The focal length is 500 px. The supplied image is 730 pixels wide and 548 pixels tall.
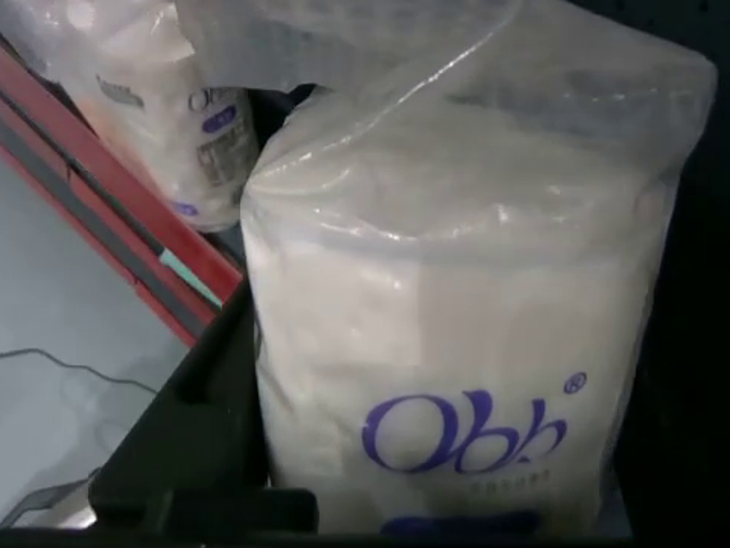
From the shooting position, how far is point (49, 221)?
1.49m

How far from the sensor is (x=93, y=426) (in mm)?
1272

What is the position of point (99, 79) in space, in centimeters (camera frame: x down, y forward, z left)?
(-10.6, 28.5, 14.5)

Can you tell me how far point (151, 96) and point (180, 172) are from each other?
0.212 ft

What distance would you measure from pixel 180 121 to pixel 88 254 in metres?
1.34

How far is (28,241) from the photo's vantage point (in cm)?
148.7

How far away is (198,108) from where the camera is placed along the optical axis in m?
0.28

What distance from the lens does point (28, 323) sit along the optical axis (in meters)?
1.42

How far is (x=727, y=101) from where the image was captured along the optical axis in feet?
1.12

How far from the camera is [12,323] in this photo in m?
1.43

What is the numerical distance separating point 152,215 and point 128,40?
0.19 meters

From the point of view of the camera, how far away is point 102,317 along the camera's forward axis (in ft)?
4.55

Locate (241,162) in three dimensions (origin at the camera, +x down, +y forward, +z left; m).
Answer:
(-0.073, 0.336, 0.081)

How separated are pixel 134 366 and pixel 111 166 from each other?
1.00m

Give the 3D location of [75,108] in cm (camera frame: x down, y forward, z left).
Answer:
(-14.2, 45.1, 24.9)

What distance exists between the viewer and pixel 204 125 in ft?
0.96
